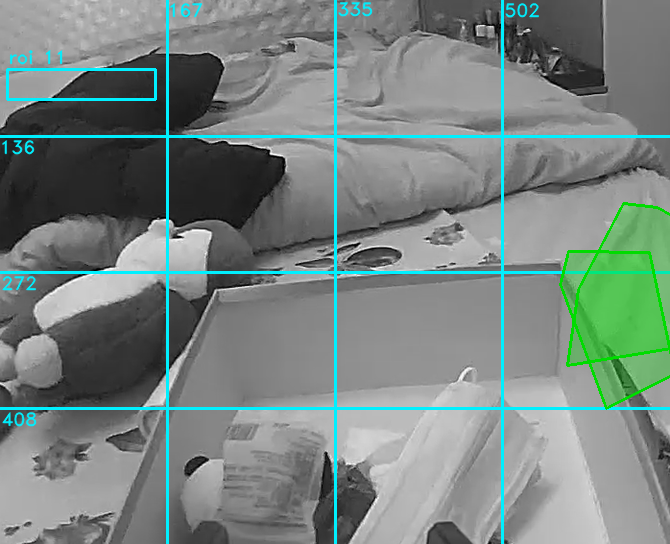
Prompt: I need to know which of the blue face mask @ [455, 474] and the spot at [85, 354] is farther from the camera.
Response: The spot at [85, 354].

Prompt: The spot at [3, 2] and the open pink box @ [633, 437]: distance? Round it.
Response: Approx. 210 centimetres.

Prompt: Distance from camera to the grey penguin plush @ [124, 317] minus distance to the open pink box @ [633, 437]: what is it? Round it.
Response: Approx. 27 centimetres.

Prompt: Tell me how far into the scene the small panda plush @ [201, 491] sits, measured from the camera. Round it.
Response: Approx. 45 centimetres.

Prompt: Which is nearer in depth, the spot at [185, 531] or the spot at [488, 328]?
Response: The spot at [185, 531].

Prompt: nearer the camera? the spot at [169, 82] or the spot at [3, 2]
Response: The spot at [169, 82].

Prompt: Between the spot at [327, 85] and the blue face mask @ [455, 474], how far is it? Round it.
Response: Approx. 102 centimetres.

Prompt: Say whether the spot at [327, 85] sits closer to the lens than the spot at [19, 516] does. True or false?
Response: False.

